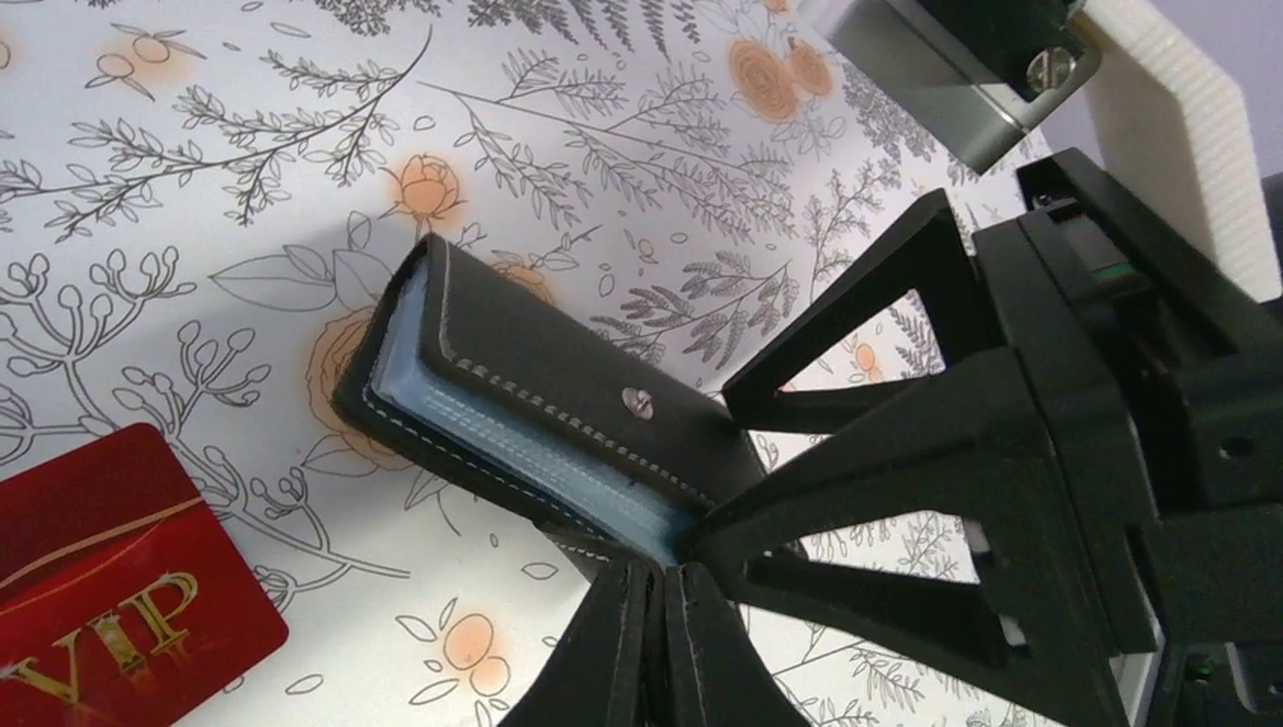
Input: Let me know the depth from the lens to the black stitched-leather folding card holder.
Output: About 10.9 cm from the camera.
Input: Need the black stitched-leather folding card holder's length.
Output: Somewhere around 7.6 cm.
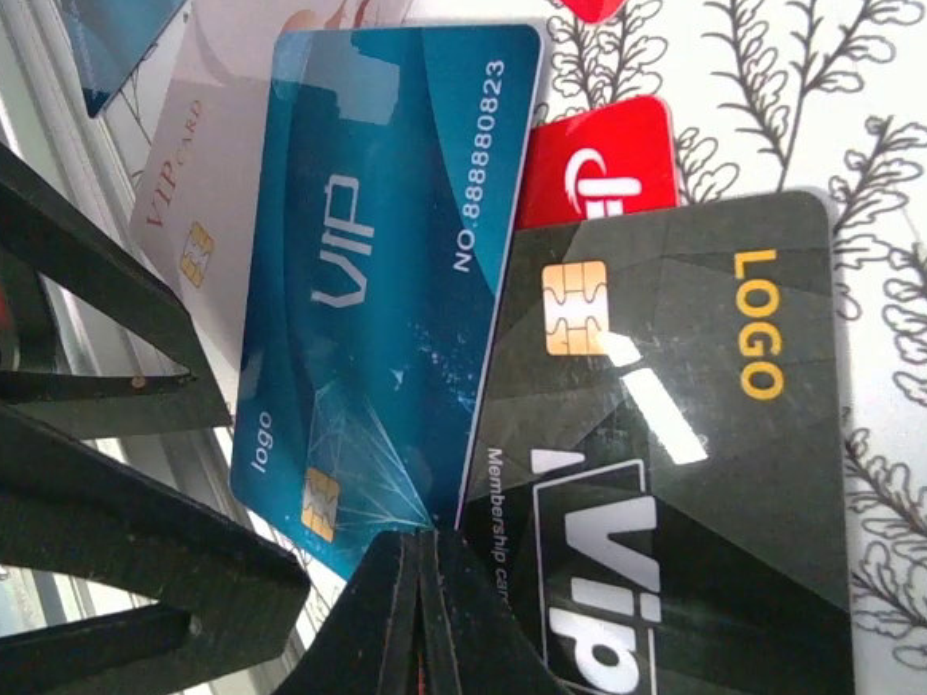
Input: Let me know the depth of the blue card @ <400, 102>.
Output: About 9.9 cm from the camera.
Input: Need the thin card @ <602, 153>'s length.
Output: Somewhere around 1.8 cm.
